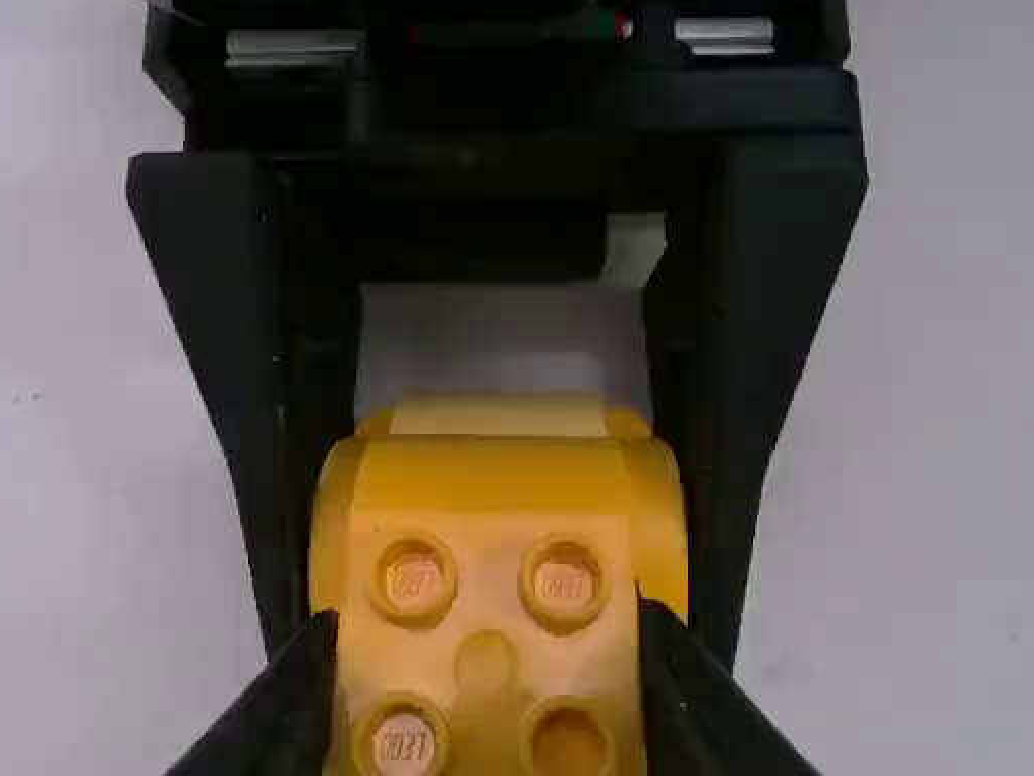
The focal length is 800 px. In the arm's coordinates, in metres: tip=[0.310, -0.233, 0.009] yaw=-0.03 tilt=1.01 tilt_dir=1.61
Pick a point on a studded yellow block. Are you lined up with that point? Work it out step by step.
Studded yellow block: pixel (489, 648)
Where the gripper would land if it went straight down: (489, 648)
Gap right in the image ≈ 0.002 m
Gap up in the image ≈ -0.003 m
Image right, in the arm's axes = (cos(yaw), sin(yaw)) = (cos(-0.03), sin(-0.03)) = (1.000, -0.030)
Image up, in the arm's axes = (-sin(yaw), cos(yaw)) = (0.030, 1.000)
Move = gap right × image right + gap up × image up = 0.002 × (1.000, -0.030) + (-0.003) × (0.030, 1.000) = (0.002, -0.003) m
Goal = tip + move = (0.310, -0.233) + (0.002, -0.003) = (0.312, -0.236) m
Distance to move = √(0.002² + (-0.003)²) = 0.004 m
Lined up (within 0.02 m)? 0.004 < 0.02, so yes
